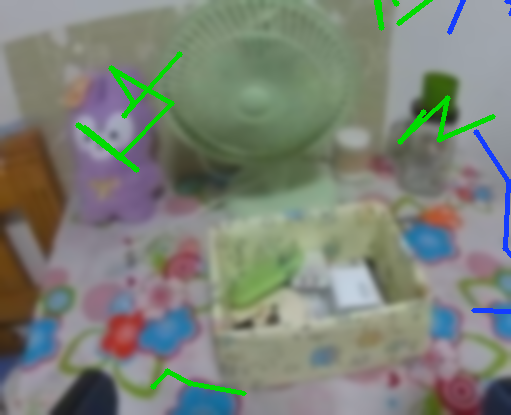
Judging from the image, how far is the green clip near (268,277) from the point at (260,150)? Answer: 14.9 cm
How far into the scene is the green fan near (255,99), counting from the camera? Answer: 44.0 cm
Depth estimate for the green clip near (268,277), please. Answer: 43.4 cm
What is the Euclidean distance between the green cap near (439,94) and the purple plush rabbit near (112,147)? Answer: 45.4 cm
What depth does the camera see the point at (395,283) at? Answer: 43.4 cm
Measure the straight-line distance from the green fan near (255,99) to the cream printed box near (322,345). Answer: 24.9 cm
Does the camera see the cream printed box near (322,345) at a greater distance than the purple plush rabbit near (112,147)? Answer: no
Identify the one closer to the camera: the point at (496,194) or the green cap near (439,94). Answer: the green cap near (439,94)
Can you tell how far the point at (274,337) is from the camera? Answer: 35.3 cm
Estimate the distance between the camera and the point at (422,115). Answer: 57.5 cm
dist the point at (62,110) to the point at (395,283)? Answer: 54.0 cm
